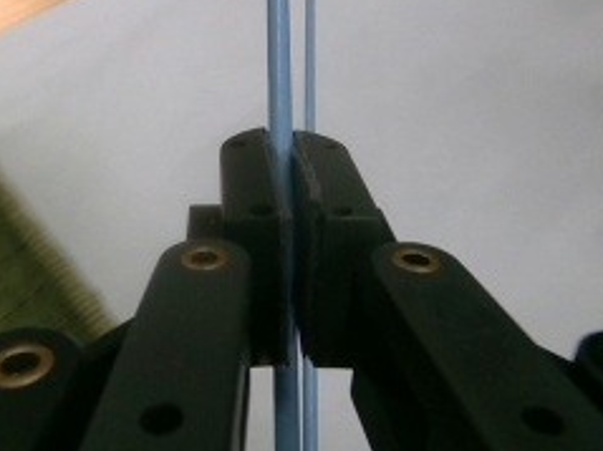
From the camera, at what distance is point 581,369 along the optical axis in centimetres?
6.6

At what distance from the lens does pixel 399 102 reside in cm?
40.1

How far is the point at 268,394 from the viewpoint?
0.293 m

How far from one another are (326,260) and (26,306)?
0.258 metres

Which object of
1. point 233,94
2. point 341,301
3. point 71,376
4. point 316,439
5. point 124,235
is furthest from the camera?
point 233,94

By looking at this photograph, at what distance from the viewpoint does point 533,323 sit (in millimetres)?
346

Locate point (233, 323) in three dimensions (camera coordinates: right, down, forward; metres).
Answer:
(-0.008, 0.012, 0.064)

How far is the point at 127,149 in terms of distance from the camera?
1.122 feet

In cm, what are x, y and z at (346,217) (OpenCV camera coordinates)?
(0.7, -0.1, 8.5)

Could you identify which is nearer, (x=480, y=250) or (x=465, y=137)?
(x=480, y=250)

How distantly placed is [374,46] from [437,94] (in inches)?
2.34

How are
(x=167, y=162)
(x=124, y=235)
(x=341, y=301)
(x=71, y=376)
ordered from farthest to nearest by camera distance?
(x=167, y=162) → (x=124, y=235) → (x=341, y=301) → (x=71, y=376)

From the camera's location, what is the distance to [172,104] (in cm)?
36.4

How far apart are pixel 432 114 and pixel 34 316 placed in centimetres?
29.5

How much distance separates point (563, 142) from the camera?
414mm

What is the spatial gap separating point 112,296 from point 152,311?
0.829 ft

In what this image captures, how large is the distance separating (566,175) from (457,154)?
0.079m

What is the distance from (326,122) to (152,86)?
0.122 metres

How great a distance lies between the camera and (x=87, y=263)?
1.000ft

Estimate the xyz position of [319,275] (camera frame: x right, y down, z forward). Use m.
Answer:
(0.003, 0.008, 0.086)

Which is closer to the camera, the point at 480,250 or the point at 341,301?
the point at 341,301

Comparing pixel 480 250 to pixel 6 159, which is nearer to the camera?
pixel 6 159

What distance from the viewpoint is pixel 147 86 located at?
366 mm
